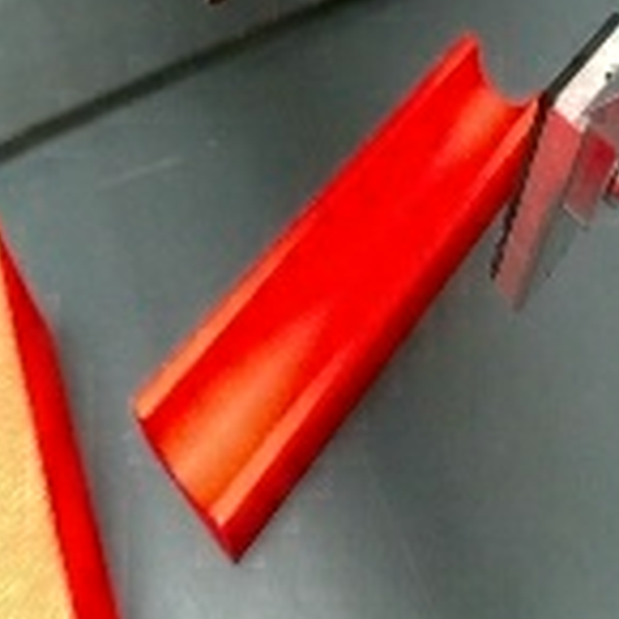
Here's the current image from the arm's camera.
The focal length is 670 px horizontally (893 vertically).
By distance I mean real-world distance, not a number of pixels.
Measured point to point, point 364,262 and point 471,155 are 5 cm apart.
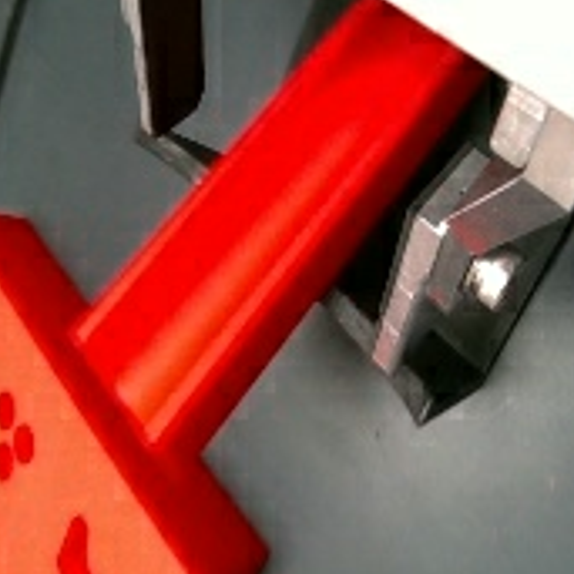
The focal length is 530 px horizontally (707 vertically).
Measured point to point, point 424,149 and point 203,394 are 9 cm apart.
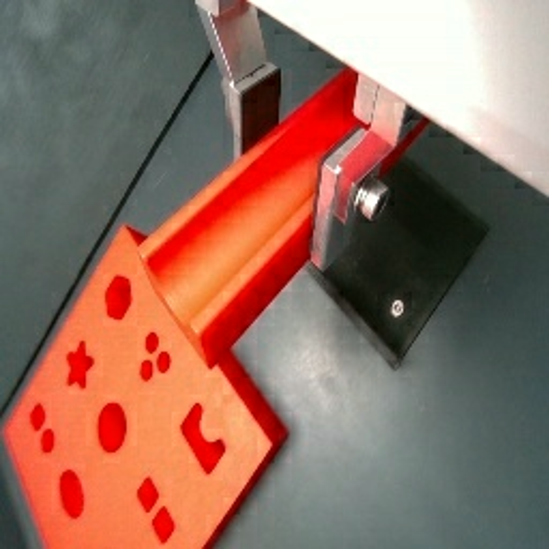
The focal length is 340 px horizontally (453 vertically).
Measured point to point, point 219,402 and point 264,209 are 19 cm apart.
